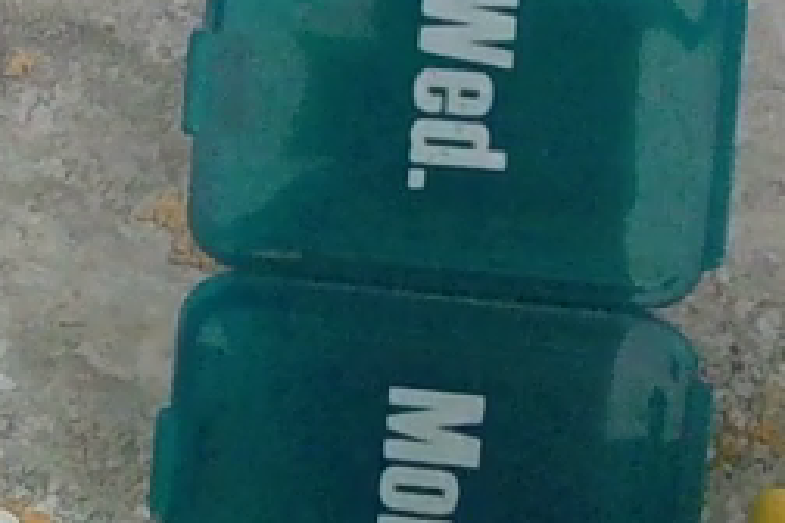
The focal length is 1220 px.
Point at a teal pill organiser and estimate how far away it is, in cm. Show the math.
Pixel: (415, 484)
Edge pixels: (157, 453), (699, 515)
Size in the image = sqrt((699 - 157)**2 + (515 - 453)**2) = 546 px
Physical size ~ 4.2 cm
Depth = focal length * physical size / size in the image = 1220 * 4.2 / 546 = 9.4 cm
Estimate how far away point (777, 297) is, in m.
0.111
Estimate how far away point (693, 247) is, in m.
0.091
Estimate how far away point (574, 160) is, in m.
0.090
